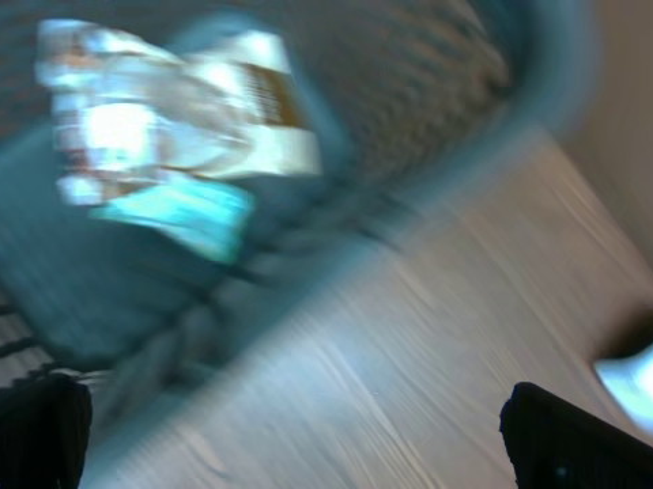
Where along the depth axis is the spot at pixel [416, 212], counting from the camera? Reply in plain English.

Maybe 20.9 centimeters.

Which of the spot at pixel [578, 116] or the spot at pixel [212, 414] is the shorter distance from the camera? Reply in plain English.

Pretty sure it's the spot at pixel [212, 414].

What's the 3D distance the spot at pixel [504, 401] to the spot at pixel [416, 212]? Reply in plain English.

~39.5 centimeters

What depth does the camera see the spot at pixel [74, 223] at? Reply in plain English.

I'd say 39.7 centimeters.

What's the distance from my viewpoint to the spot at pixel [504, 401]? Reply in plain English.

Depth: 51.5 centimeters.

The spot at pixel [331, 323] is how far from the camera? Reply in plain English.

Estimated at 47.8 centimeters.

From the camera, how far is the spot at pixel [214, 442]? Reply in plain English.

43.5 centimeters.

